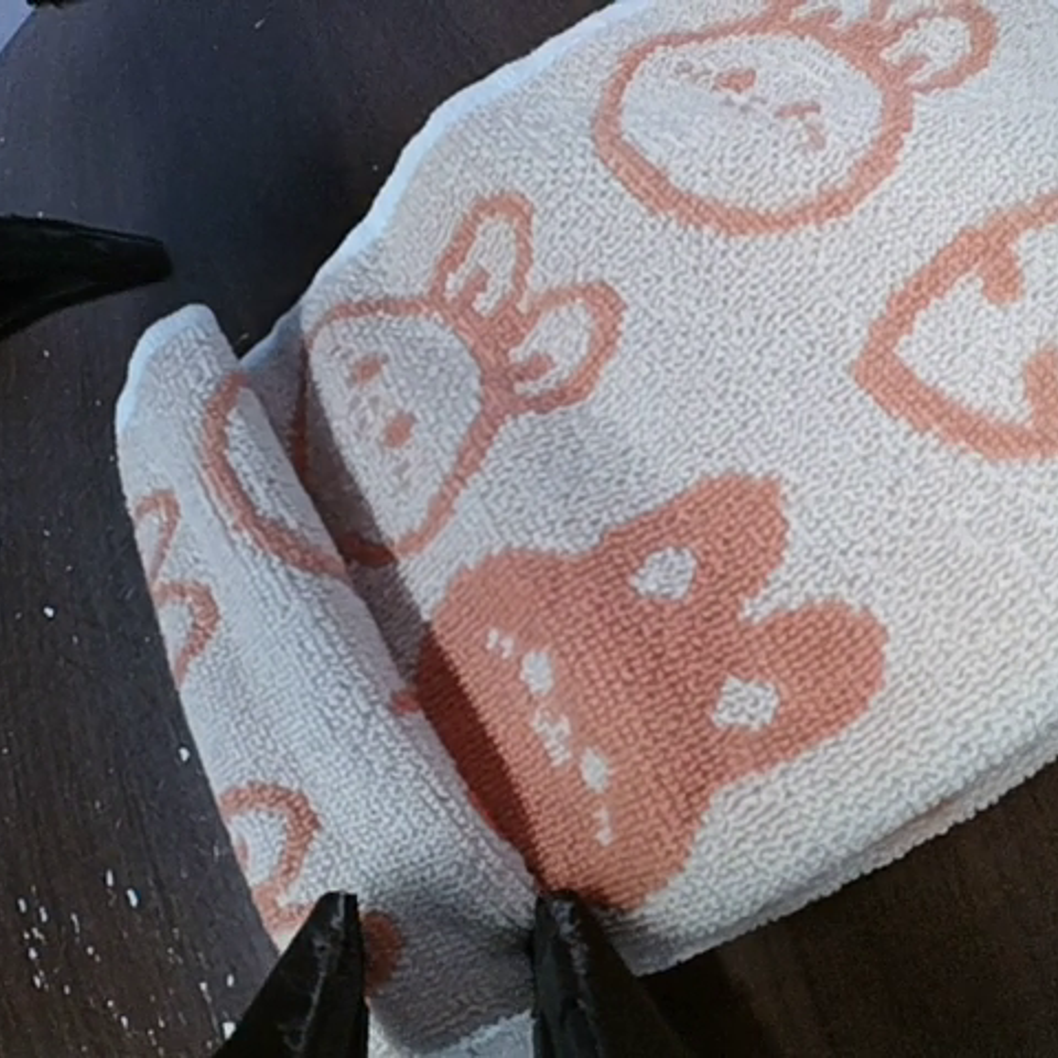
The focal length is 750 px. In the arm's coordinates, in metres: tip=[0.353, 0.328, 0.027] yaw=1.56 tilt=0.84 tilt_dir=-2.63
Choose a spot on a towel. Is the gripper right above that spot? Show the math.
Towel: at (644, 549)
Where the gripper would land: (450, 924)
Offset right in the picture ≈ 0.029 m
Offset up in the picture ≈ 0.048 m
Picture right, in the arm's axes = (cos(yaw), sin(yaw)) = (cos(1.56), sin(1.56)) = (0.011, 1.000)
Picture up, in the arm's axes = (-sin(yaw), cos(yaw)) = (-1.000, 0.011)
Move = offset right × picture right + offset up × picture up = 0.029 × (0.011, 1.000) + 0.048 × (-1.000, 0.011) = (-0.048, 0.030) m
Goal = tip + move = (0.353, 0.328) + (-0.048, 0.030) = (0.305, 0.358) m
Distance to move = √((-0.048)² + 0.030²) = 0.057 m
Lined up (within 0.02 m)? 0.057 ≥ 0.02, so no
